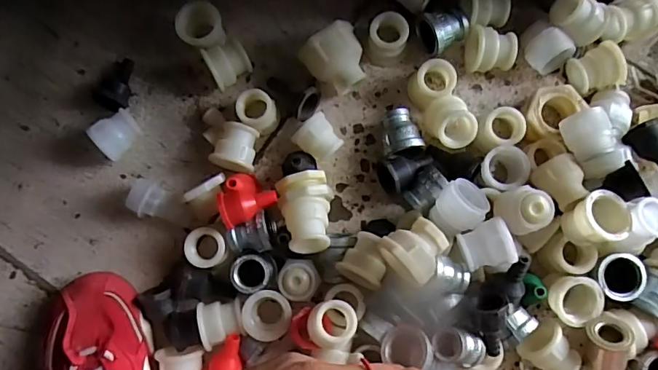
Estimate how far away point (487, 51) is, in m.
0.441
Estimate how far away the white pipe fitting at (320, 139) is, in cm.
45.6
